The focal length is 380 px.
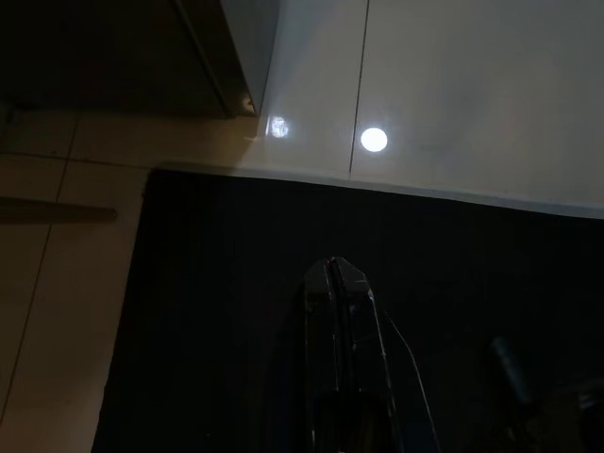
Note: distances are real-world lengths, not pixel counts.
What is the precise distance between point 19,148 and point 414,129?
0.89 metres

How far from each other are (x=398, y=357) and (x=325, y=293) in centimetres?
2.0

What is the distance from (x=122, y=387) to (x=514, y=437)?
2.343ft

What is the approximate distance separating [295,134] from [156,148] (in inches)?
12.26

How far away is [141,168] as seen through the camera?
2.710ft

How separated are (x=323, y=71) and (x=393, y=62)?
0.15 meters

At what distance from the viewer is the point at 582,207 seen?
2.427 ft

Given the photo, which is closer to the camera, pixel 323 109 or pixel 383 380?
pixel 383 380

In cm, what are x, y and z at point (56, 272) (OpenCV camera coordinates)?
(-52.0, 9.4, 79.1)

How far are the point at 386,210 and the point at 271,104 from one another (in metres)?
0.34

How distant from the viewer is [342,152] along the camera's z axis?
0.78 metres

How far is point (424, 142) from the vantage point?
77.5 centimetres

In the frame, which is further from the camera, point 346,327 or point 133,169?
point 133,169

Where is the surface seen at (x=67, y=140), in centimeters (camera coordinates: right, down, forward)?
(-53.7, -20.0, 85.7)

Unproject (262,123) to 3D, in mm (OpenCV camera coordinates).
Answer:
(-85, -223, 807)

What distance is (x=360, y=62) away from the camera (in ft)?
2.69

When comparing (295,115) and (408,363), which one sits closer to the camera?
(408,363)

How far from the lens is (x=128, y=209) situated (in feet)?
2.65

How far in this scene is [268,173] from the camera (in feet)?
2.57

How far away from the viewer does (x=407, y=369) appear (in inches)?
2.74

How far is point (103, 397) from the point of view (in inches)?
28.82
